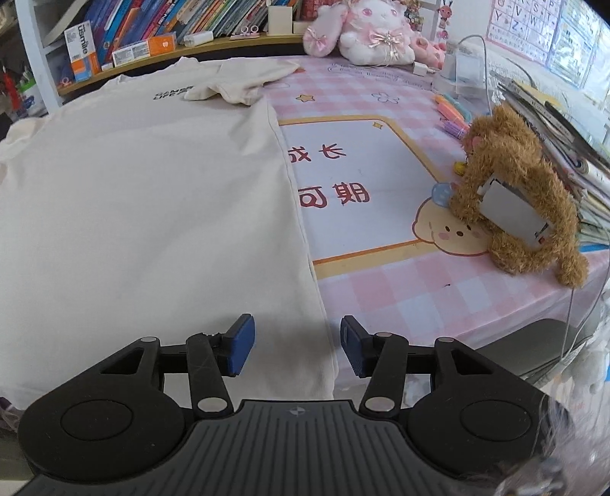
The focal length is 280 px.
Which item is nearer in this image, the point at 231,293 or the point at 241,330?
the point at 241,330

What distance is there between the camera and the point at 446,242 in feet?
0.678

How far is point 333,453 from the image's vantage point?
43 millimetres

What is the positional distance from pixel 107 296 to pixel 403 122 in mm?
370

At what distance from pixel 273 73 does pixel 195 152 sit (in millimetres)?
219

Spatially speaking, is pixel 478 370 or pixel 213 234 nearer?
pixel 478 370

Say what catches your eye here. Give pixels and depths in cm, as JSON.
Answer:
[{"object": "cream T-shirt", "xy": [145, 198], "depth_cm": 22.8}, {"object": "worktop", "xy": [419, 289], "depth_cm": 18.2}, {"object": "brown plush toy", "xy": [522, 198], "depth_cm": 16.7}, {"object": "bookshelf", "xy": [160, 27], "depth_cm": 42.6}]

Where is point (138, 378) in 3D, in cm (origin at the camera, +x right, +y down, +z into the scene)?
(-4.1, 3.2, 6.1)

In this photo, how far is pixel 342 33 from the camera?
1.387 feet

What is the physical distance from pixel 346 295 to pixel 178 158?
8.32 inches

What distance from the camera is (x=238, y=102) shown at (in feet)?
1.070

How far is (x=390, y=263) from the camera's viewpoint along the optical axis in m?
0.194

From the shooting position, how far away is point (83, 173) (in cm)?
25.6

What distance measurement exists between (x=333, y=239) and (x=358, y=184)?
0.068 meters

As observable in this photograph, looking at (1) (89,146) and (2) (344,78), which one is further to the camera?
(2) (344,78)

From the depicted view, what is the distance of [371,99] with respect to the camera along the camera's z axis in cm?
35.7

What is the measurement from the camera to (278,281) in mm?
184

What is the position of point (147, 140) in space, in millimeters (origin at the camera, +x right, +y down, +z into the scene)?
(-176, -135, 285)
